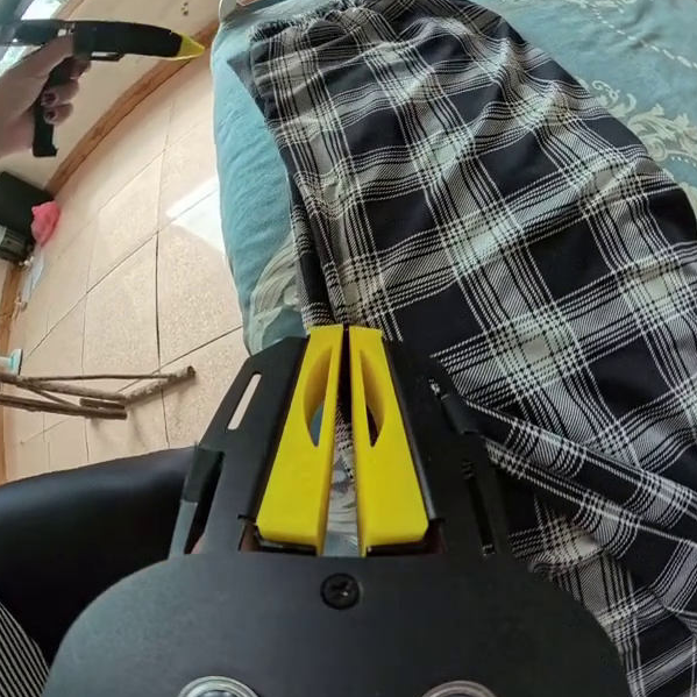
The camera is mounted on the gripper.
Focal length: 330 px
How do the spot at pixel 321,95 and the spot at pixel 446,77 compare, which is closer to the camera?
the spot at pixel 446,77
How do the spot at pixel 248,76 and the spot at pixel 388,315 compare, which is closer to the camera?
the spot at pixel 388,315
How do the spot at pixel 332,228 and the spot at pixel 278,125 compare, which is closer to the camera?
the spot at pixel 332,228
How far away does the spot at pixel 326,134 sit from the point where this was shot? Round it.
9 inches
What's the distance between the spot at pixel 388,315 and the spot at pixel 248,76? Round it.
12 inches
